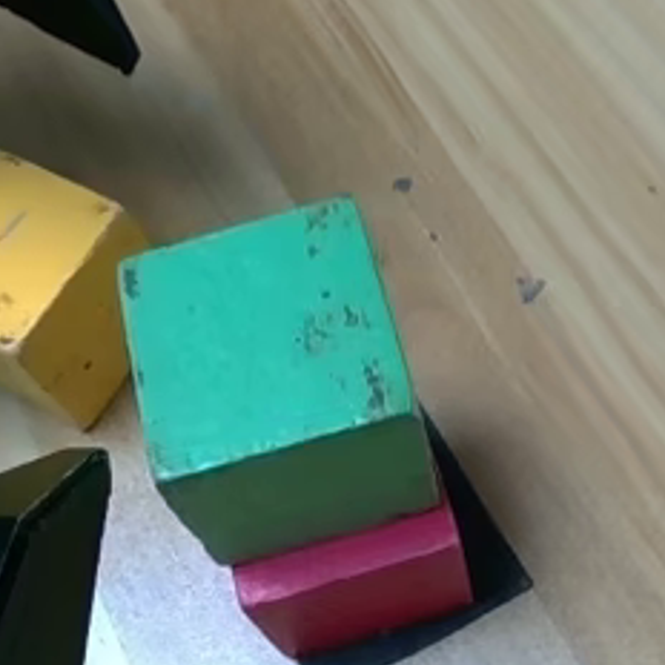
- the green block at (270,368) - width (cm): 4.0
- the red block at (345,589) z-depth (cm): 20.0
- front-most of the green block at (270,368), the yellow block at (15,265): green block
